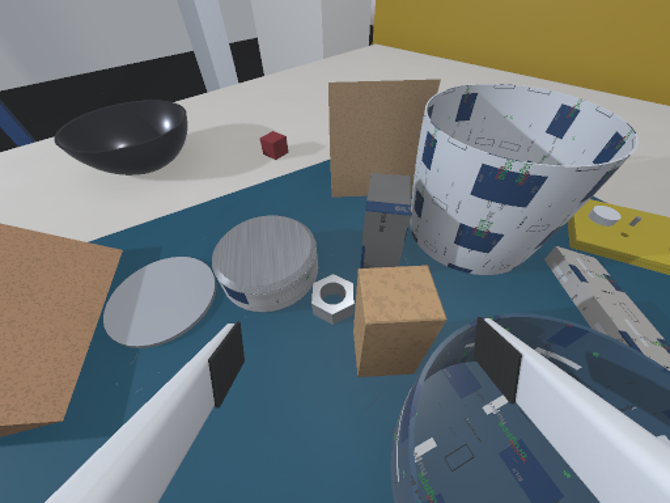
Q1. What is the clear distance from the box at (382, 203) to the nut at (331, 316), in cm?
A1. ~2.5 cm

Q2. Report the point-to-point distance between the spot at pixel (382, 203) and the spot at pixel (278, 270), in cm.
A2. ~9.2 cm

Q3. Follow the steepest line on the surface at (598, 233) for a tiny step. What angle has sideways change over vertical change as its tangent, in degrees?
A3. ~90 degrees

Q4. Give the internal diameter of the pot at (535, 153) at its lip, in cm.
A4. ~13.3 cm

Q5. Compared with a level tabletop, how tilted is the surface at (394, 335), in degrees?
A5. ~90 degrees

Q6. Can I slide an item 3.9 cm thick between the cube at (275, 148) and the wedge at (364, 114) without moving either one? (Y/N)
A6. Y

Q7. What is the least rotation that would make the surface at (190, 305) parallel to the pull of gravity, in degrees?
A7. ~90 degrees

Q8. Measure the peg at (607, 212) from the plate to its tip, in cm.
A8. ~0.8 cm

